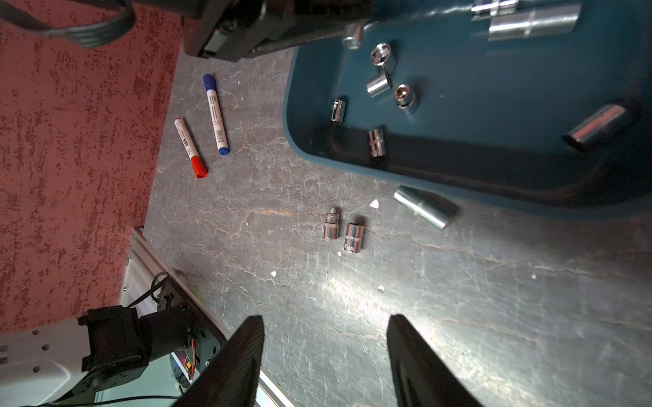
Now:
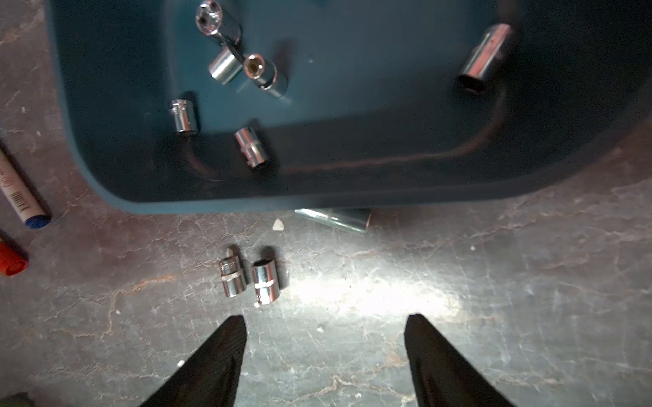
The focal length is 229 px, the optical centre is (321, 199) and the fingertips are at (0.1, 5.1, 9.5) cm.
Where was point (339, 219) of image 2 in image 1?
[425, 212]
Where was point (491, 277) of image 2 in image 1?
[544, 307]
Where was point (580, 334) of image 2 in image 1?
[622, 393]
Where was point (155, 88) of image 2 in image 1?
[326, 89]
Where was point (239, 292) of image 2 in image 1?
[332, 238]
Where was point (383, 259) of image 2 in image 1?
[450, 257]
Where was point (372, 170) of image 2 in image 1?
[464, 184]
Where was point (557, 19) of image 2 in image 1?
out of view
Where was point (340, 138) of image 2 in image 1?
[445, 156]
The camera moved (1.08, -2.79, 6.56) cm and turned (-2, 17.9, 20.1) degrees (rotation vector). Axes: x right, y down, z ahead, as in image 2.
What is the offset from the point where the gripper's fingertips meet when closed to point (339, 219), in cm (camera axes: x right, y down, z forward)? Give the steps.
In image 1: (425, 212)
Lens distortion: small
With the camera's turn undone = (425, 212) rotated by (2, -17.9, -20.1) degrees = (346, 182)
Disparity in y = 182 - 219 = -37 px
Pixels from centre = 182 - 199 = -17 px
Depth = (focal length · move down - pixels from centre · move ahead) / disparity = (229 · (-2.79) - (-17) · 6.56) / (-37) = (-638.91 - (-111.52)) / (-37) = -527.39 / (-37) = 14.3 cm
Right of the camera = (x - centre x) · depth / focal length = (339 - 321) · 14.3 / 229 = 1.1 cm
Down from the camera = (y - centre y) · depth / focal length = (219 - 199) · 14.3 / 229 = 1.2 cm
From the fingertips = (right, down, depth) - fingertips = (1.1, 1.2, 14.3) - (0.1, 5.1, 9.5) = (1.0, -3.9, 4.8) cm
Would closing now pinch that exact spot? no
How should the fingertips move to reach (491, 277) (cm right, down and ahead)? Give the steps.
In image 1: (544, 307)
Lens distortion: small
With the camera's turn undone = (544, 307) rotated by (2, -17.9, -20.1) degrees = (449, 222)
Disparity in y = 222 - 277 = -55 px
Pixels from centre = 222 - 199 = 23 px
Depth = (focal length · move down - pixels from centre · move ahead) / disparity = (229 · (-2.79) - 23 · 6.56) / (-55) = (-638.91 - 150.88) / (-55) = -789.79 / (-55) = 14.4 cm
Right of the camera ≈ 10.7 cm
Down from the camera ≈ 4.6 cm
From the fingertips = (right, down, depth) - fingertips = (10.7, 4.6, 14.4) - (0.1, 5.1, 9.5) = (10.6, -0.5, 4.9) cm
Would closing now pinch that exact spot? no
